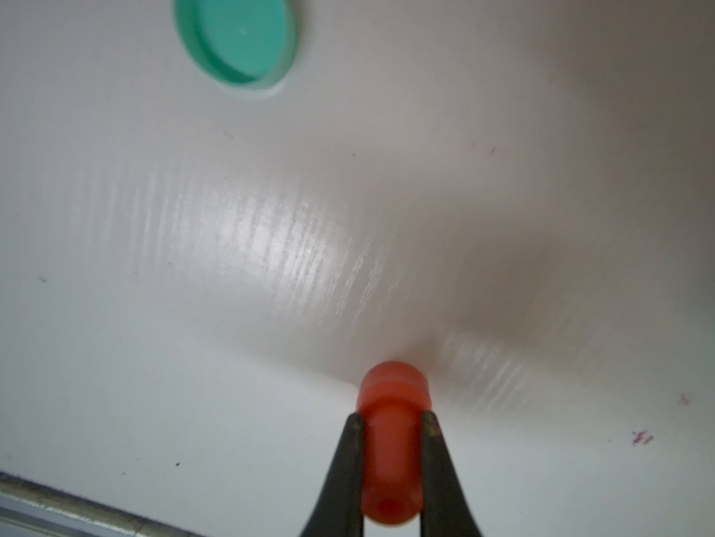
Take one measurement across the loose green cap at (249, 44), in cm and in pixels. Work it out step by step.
Actual size ≈ 2.7 cm
Endpoints: (183, 44), (297, 44)
Size in pixels = 297 − 183 = 114 px
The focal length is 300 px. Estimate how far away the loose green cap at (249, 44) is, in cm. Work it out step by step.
Depth = focal length × actual size / size in pixels = 300 × 2.7 / 114 = 7.1 cm
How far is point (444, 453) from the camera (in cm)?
6.9
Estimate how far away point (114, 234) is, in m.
0.088
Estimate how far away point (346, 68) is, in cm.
7.5
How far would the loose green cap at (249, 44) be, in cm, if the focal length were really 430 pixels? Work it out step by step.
Depth = focal length × actual size / size in pixels = 430 × 2.7 / 114 = 10.2 cm
